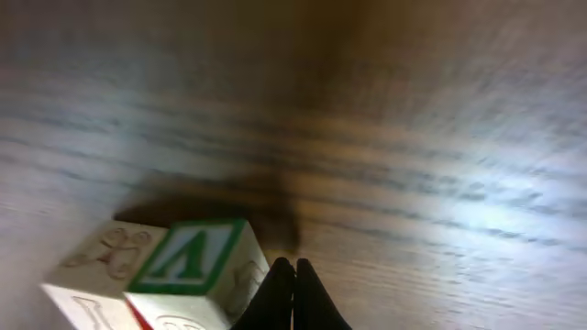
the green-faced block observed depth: 0.087m
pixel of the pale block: (96, 257)
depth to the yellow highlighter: yellow highlighter not visible
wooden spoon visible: no
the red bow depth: no red bow in this image
